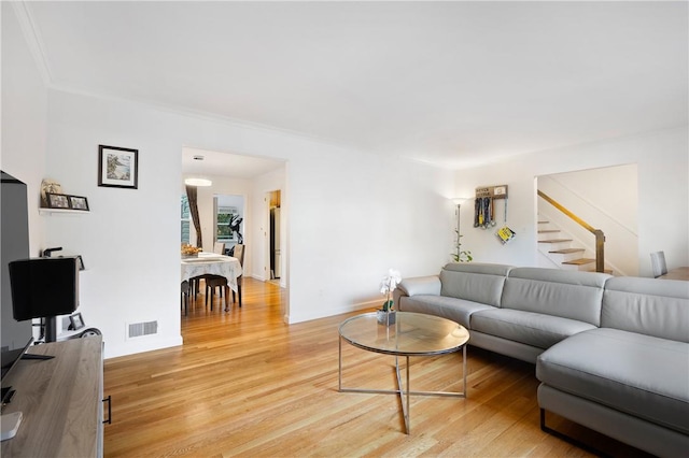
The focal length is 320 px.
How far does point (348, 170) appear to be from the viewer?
4.80m

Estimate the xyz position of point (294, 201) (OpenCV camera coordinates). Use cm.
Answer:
(-66, -36, 424)

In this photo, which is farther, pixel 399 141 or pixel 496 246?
pixel 496 246

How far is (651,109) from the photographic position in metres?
3.29

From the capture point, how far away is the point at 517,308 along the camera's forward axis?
3047 millimetres

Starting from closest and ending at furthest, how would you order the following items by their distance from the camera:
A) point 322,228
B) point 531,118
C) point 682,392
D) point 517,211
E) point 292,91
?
point 682,392, point 292,91, point 531,118, point 322,228, point 517,211

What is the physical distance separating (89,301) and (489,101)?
4143 mm

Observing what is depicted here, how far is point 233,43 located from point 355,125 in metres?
1.90

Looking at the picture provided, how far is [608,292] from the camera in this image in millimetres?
2584

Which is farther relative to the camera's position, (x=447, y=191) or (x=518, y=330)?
(x=447, y=191)

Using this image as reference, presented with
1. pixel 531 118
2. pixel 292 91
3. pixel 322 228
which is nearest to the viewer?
pixel 292 91

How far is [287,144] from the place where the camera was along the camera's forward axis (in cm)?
418

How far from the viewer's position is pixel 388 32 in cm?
204

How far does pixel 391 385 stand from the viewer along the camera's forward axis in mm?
2484

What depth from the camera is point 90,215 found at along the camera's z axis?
2.93 meters

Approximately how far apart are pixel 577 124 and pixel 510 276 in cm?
201

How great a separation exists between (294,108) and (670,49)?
2.96 meters

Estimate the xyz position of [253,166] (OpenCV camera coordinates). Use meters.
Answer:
(-1.80, -1.25, 6.39)

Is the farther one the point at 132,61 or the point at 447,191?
the point at 447,191

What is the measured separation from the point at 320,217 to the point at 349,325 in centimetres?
211

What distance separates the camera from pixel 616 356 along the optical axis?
1819 millimetres

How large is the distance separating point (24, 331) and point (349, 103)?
2.84 m

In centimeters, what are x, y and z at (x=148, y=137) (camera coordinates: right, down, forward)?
(-194, -91, 320)
